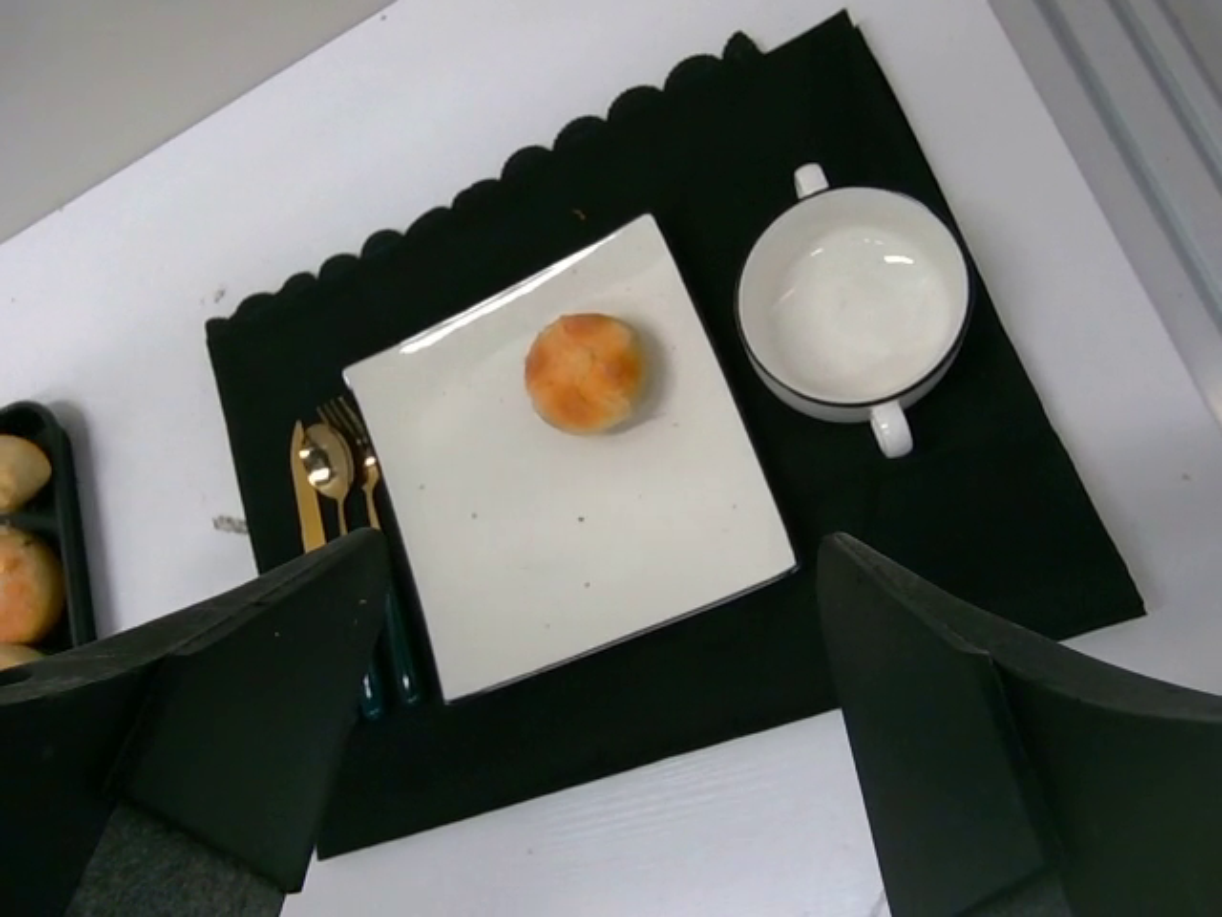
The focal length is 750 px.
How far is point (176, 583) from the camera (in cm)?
51.5
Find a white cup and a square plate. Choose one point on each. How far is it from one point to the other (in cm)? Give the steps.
White cup: at (854, 287), depth ≈ 38.5 cm
Square plate: at (554, 543), depth ≈ 42.0 cm
Difference in the image plane ≈ 20.8 cm
Depth difference = 42.0 − 38.5 = 3.5 cm
Distance = √(difference in the image plane² + depth difference²) = √(20.8² + 3.5²) = 21.1 cm
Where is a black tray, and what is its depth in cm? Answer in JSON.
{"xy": [48, 516], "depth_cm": 54.9}
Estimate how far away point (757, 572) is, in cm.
37.6
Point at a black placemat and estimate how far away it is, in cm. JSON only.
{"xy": [986, 511], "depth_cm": 35.6}
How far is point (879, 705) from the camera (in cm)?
11.1
